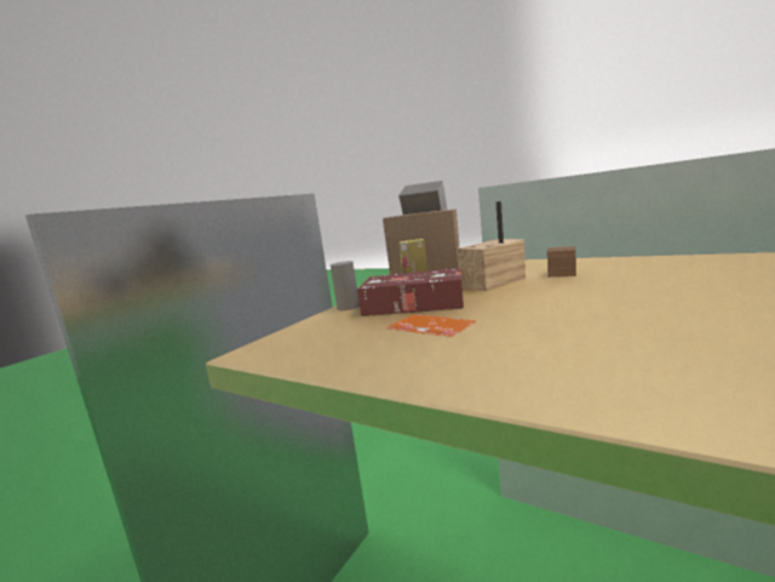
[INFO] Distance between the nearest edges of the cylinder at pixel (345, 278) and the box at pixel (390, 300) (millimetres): 14
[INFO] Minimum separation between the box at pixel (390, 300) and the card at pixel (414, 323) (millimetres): 10
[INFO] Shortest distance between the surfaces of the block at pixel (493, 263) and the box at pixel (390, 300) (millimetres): 26
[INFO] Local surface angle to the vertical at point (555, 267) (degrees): 0
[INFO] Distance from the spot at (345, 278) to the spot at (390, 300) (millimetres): 79
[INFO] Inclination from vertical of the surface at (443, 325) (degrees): 90
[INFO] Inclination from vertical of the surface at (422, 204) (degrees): 19
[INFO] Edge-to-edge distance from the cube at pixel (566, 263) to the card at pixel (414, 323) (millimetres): 216
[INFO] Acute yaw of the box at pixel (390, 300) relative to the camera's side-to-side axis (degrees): 9
